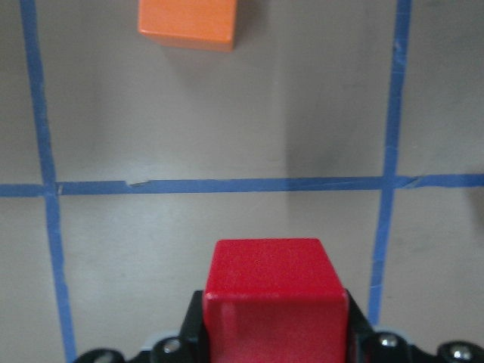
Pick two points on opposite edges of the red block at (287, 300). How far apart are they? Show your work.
Actual size: about 5.0 cm
Edge pixels: (203, 300), (347, 300)
Size in the image = 347 - 203 = 144 px
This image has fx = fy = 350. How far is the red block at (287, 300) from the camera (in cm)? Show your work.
Depth = focal length * actual size / size in the image = 350 * 5.0 / 144 = 12.2 cm
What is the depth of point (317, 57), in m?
0.236
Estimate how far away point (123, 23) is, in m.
0.228
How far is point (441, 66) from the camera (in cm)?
23.9
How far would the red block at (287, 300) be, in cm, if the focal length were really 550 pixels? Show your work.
Depth = focal length * actual size / size in the image = 550 * 5.0 / 144 = 19.1 cm
